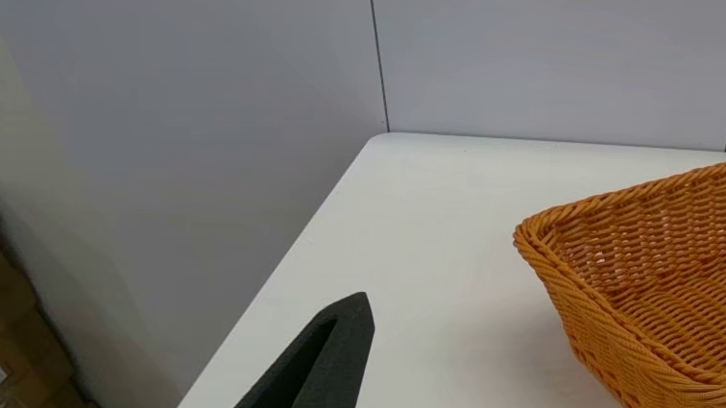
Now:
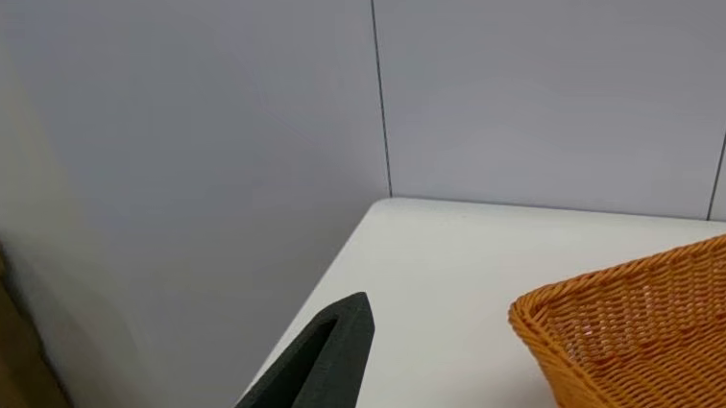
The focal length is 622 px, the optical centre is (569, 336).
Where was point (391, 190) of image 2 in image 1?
[388, 125]
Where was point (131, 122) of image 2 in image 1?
[108, 53]
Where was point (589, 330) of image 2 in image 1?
[601, 258]
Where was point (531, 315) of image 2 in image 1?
[538, 237]
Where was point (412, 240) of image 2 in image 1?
[411, 174]
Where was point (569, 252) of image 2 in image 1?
[579, 185]
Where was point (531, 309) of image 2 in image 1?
[538, 231]
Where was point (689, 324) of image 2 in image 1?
[710, 254]
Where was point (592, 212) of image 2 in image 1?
[603, 145]
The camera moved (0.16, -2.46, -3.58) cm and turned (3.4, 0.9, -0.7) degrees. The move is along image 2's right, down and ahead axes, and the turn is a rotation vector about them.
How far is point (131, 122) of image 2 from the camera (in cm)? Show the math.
Match in image 1: (108, 53)
Lens distortion: small
Without the rotation = (108, 53) rotated by (-3.4, -0.9, 0.7) degrees = (108, 88)
Disparity in y = 88 - 122 = -34 px
Pixels from centre = 88 - 336 = -248 px
Depth = (focal length × move down - pixels from centre × move ahead) / disparity = (622 × (-2.46) - (-248) × (-3.58)) / (-34) = (-1530.12 - 887.84) / (-34) = -2417.96 / (-34) = 71.1 cm
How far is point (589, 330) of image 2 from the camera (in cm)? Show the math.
Match in image 1: (601, 258)
Lens distortion: small
Without the rotation = (601, 258) rotated by (-3.4, -0.9, 0.7) degrees = (592, 296)
Disparity in y = 296 - 330 = -34 px
Pixels from centre = 296 - 336 = -40 px
Depth = (focal length × move down - pixels from centre × move ahead) / disparity = (622 × (-2.46) - (-40) × (-3.58)) / (-34) = (-1530.12 - 143.2) / (-34) = -1673.32 / (-34) = 49.2 cm
